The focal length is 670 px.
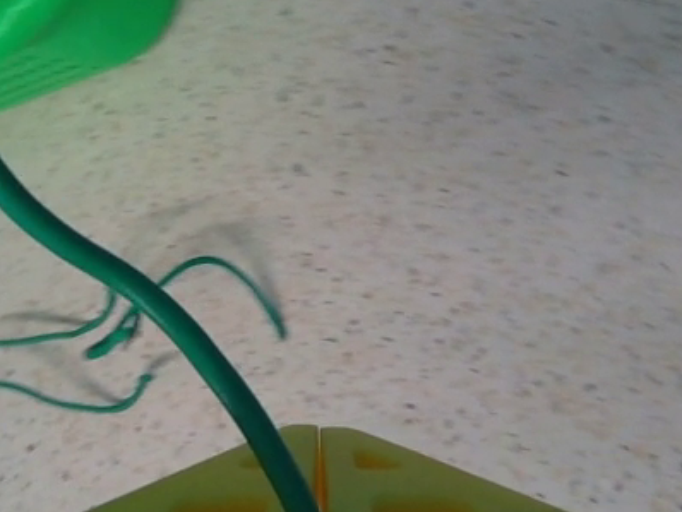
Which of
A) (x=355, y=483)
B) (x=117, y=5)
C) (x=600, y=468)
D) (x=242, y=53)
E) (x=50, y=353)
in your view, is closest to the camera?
(x=355, y=483)

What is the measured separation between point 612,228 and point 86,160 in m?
0.228

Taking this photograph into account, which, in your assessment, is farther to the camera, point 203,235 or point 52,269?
point 52,269

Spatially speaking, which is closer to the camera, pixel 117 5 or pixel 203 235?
pixel 117 5

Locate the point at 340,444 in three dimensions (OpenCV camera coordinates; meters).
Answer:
(0.000, 0.023, 0.085)

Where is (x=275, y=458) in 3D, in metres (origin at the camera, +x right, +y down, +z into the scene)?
(-0.006, 0.019, 0.066)

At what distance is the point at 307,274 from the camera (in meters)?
0.261

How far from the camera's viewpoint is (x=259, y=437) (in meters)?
0.066

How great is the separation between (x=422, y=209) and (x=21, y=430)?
0.699ft

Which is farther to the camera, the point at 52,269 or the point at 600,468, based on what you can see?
the point at 52,269

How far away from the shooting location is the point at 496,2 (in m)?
0.241

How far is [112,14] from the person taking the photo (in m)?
0.250

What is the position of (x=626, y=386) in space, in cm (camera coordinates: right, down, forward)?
(9.0, 4.1, 21.8)

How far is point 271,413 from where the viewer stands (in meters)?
0.263

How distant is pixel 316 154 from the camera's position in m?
0.263

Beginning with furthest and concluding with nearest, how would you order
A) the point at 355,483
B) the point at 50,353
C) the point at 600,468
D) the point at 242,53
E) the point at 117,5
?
the point at 50,353 > the point at 242,53 > the point at 117,5 > the point at 600,468 > the point at 355,483

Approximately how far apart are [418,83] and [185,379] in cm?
15.1

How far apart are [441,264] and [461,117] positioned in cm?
5.4

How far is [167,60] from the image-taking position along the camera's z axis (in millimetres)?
294

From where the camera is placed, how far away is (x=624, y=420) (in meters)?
0.217

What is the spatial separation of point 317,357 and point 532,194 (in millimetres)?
98

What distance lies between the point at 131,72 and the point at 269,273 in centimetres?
11.9

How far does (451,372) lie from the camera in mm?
238
